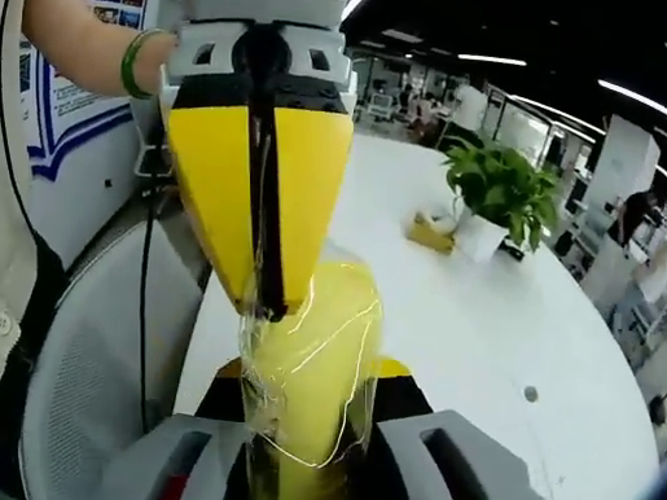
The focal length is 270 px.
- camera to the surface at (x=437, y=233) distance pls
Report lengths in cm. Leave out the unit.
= 68.6
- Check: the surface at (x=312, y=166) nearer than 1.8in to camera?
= No
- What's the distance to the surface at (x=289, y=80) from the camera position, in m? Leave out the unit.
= 0.077
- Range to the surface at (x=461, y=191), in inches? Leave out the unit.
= 27.2
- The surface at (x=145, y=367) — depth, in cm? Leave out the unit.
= 29.7
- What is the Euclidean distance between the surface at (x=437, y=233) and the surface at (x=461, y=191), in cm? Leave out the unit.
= 14.6
